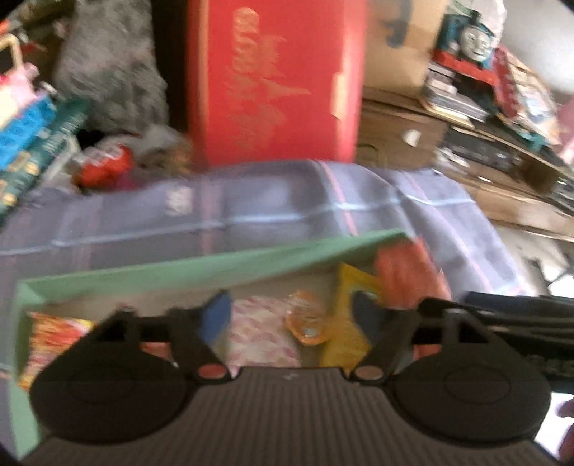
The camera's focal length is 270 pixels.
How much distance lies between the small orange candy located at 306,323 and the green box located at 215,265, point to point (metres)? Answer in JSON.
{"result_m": 0.087}
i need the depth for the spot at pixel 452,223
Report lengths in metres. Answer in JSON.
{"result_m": 0.330}
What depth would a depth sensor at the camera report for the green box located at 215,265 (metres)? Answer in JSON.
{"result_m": 0.198}
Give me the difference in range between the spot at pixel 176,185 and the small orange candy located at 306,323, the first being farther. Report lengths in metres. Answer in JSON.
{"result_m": 0.110}
